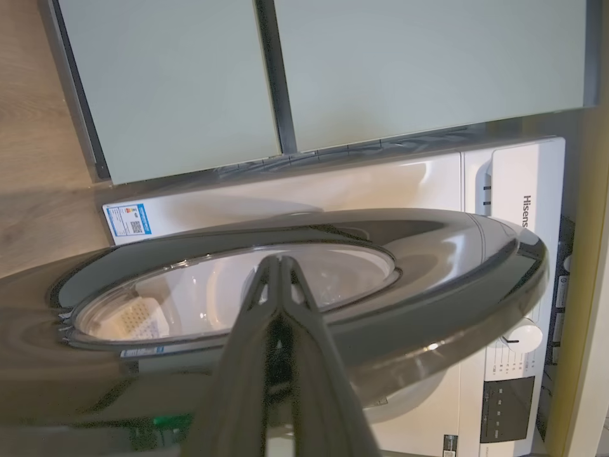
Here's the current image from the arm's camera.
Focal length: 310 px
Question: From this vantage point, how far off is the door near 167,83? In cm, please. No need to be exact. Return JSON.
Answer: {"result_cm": 51}

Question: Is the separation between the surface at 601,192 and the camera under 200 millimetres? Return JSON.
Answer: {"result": false}

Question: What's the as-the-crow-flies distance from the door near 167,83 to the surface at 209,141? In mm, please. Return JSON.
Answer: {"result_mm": 126}

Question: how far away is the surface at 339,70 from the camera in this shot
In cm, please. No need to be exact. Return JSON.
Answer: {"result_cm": 43}

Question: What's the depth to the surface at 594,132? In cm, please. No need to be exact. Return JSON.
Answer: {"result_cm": 37}

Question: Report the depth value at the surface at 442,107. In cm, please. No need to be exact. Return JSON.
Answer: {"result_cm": 41}

